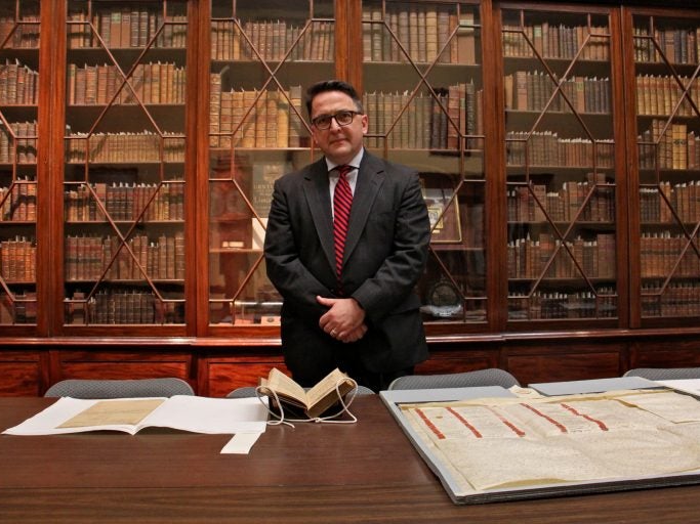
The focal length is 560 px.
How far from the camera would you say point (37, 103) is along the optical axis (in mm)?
2927

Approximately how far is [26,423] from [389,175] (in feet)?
4.58

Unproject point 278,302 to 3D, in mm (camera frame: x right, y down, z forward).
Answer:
(-379, 214, 2955)

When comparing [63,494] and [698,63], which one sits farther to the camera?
[698,63]

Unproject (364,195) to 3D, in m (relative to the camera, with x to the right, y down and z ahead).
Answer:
(0.05, -0.24, 2.03)

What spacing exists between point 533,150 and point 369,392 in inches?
80.3

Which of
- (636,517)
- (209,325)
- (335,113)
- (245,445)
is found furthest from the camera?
(209,325)

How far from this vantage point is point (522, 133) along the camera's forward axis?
10.2 ft

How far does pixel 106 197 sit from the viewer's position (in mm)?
2971

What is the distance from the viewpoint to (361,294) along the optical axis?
6.07ft

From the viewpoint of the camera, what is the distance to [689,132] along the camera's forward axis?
326 centimetres

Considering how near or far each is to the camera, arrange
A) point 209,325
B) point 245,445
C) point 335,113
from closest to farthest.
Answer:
point 245,445
point 335,113
point 209,325

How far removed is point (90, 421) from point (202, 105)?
6.74ft

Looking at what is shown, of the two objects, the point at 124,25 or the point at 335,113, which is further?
the point at 124,25

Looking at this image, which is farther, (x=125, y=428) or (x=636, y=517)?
(x=125, y=428)

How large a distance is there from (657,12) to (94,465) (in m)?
3.59

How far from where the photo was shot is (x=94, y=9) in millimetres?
2963

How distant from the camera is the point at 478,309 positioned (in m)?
3.01

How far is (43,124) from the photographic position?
9.56 feet

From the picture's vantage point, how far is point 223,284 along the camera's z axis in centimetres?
293

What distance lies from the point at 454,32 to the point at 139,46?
170 centimetres

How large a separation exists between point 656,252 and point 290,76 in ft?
7.47

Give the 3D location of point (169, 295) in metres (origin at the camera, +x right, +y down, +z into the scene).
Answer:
(-0.94, 0.17, 2.93)
